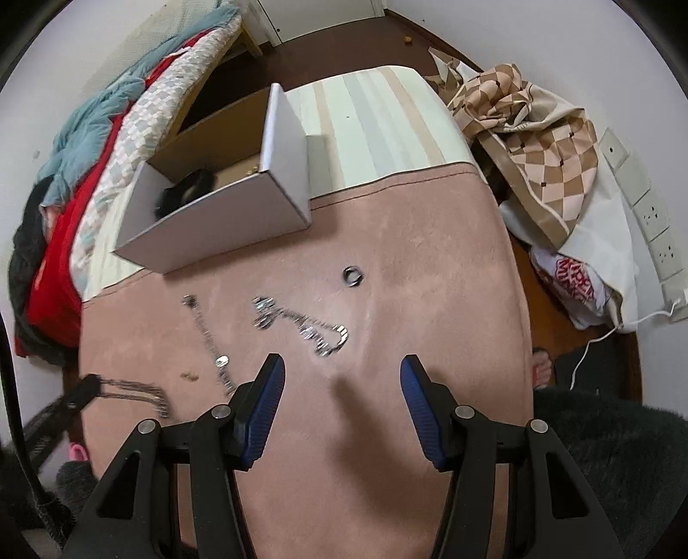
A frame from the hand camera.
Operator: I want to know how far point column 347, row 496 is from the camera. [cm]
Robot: 13.9
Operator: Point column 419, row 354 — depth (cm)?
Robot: 15.6
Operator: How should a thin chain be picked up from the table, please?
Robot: Please grip it gently and lift it slowly so that it doesn't tangle or snap.
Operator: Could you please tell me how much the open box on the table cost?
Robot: I'm sorry, but the photo doesn't show what the box cost.
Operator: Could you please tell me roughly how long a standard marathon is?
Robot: About 42 kilometres.
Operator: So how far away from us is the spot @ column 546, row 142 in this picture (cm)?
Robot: 38.9
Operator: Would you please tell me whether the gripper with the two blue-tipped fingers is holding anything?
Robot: No, its fingers are open and there is nothing between them.
